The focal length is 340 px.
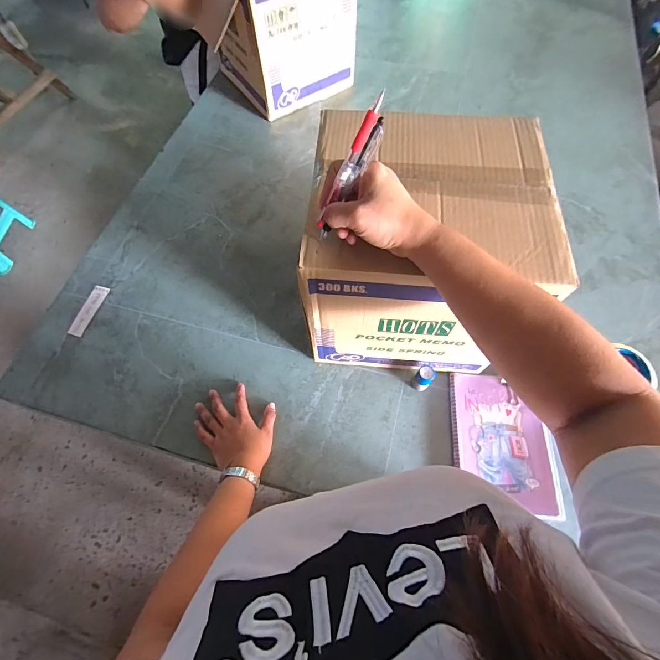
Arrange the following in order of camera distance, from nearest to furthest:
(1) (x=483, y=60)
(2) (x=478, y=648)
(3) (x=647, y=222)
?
(2) (x=478, y=648)
(3) (x=647, y=222)
(1) (x=483, y=60)

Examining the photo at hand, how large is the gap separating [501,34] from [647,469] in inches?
54.72

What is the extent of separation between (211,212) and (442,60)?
84.7 cm

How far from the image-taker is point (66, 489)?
4.244ft

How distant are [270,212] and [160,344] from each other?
0.383 m

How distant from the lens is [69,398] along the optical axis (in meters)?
0.630

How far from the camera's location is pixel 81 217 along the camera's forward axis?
194.3cm

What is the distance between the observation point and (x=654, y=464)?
213 mm

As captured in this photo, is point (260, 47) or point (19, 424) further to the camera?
point (19, 424)

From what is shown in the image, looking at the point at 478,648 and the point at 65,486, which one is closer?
the point at 478,648

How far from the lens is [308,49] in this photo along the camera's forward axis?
84.3 cm

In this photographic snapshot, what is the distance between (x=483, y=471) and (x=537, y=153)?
46.8cm

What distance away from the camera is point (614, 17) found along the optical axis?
1.039 metres

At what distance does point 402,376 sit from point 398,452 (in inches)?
5.23

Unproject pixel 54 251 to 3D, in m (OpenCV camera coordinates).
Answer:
(-1.468, -0.421, 1.839)

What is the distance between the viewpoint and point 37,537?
48.24 inches

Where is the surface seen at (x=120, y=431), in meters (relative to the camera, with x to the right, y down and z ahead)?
(-0.360, 0.175, 0.594)

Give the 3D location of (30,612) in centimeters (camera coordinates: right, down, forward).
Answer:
(-99.3, 93.6, 114.5)

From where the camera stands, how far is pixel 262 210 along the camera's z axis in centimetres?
81.1

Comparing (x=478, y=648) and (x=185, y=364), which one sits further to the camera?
(x=185, y=364)

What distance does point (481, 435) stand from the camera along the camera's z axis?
0.576 m

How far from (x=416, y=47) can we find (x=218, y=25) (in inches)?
25.71

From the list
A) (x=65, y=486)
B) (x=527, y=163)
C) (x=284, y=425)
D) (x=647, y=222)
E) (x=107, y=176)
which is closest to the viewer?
(x=527, y=163)
